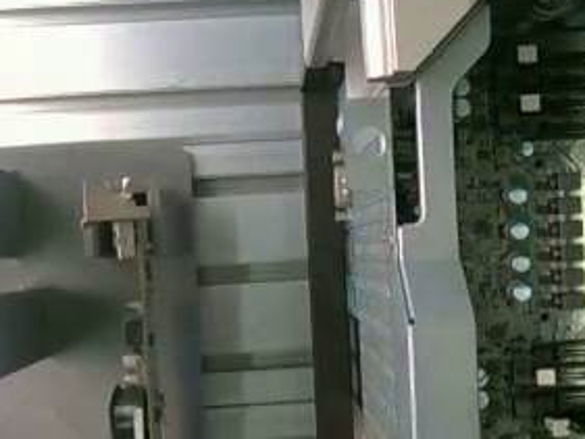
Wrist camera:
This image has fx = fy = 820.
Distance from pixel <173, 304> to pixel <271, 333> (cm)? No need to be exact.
5

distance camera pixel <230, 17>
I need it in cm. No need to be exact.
37

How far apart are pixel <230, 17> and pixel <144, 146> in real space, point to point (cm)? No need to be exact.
7

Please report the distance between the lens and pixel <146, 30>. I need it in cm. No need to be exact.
37

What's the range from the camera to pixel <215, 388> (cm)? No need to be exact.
37

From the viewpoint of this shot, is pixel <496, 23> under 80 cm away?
Yes

